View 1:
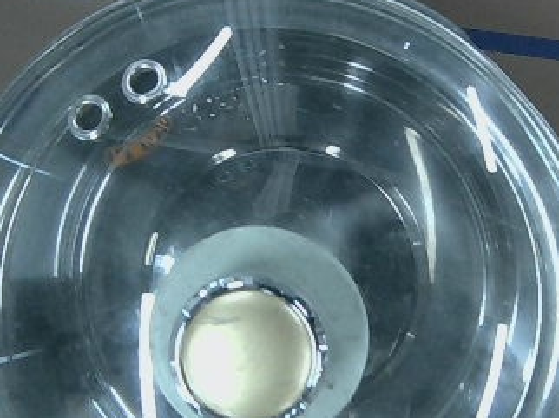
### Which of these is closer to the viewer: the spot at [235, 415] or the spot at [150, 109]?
spot at [235, 415]

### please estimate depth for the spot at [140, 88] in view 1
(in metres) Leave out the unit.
0.289

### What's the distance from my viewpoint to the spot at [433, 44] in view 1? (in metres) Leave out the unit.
0.272

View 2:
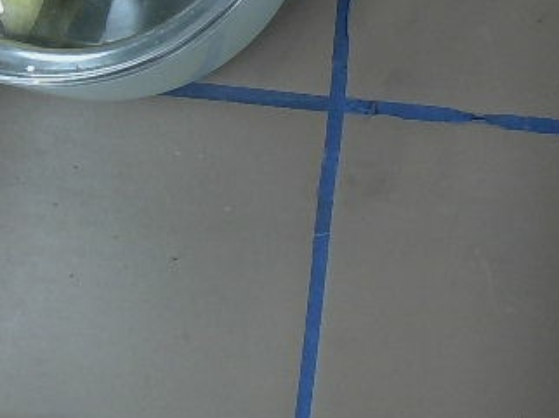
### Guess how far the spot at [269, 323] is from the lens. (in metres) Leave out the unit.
0.529

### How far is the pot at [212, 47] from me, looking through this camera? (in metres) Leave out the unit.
0.411

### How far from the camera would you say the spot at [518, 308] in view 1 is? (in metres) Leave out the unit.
0.292

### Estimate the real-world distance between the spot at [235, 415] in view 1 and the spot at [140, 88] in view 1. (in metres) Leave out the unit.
0.126

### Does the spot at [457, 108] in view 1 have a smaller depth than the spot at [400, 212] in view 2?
yes

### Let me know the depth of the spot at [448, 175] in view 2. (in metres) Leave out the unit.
0.514

